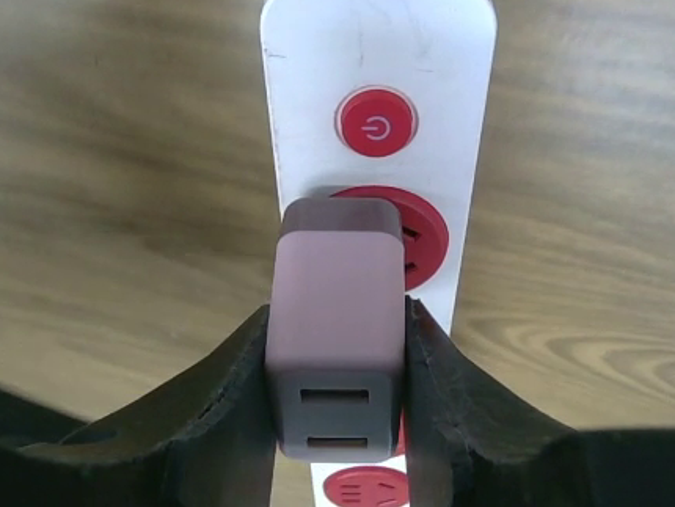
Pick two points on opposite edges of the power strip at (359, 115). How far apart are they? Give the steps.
Physical span: about 4.4 cm
Endpoints: (269, 102), (480, 133)
Span in pixels = sqrt((480 - 269)^2 + (133 - 102)^2) = 213 px
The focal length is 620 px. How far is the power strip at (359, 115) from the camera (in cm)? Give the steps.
Distance from the camera = focal length * physical span / span in pixels = 620 * 4.4 / 213 = 12.8 cm
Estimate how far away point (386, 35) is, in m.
0.115
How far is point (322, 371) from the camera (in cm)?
11.4
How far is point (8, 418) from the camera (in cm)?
14.6
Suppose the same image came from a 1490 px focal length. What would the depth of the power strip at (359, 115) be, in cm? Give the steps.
Distance from the camera = focal length * physical span / span in pixels = 1490 * 4.4 / 213 = 30.8 cm
